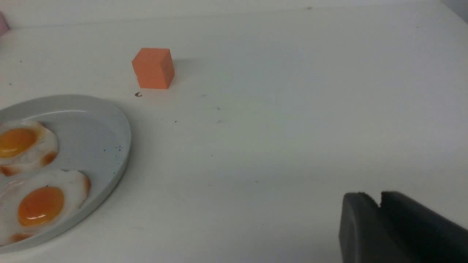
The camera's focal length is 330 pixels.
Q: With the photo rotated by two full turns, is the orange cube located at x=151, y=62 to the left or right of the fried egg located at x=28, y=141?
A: right
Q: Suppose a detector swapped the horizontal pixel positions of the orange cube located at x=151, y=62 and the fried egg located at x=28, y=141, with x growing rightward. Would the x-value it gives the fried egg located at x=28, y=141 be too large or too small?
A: too large
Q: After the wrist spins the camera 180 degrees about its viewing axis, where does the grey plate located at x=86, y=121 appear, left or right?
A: right
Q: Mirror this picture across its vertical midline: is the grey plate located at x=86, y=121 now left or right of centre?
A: right
